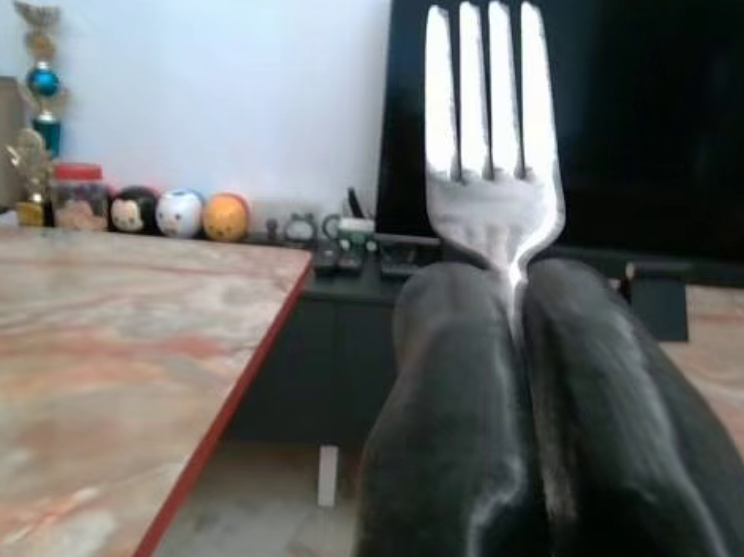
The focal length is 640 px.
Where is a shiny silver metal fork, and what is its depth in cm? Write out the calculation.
Location: (496, 202)
Edges: (427, 169), (558, 165)
Size in pixels = √((558 - 427)² + (169 - 165)²) = 131 px
Physical size ≈ 2.4 cm
Distance = focal length × physical size / size in pixels = 640 × 2.4 / 131 = 11.7 cm
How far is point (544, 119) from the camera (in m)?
0.123
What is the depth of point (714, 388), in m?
0.550
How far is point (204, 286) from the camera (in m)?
0.716
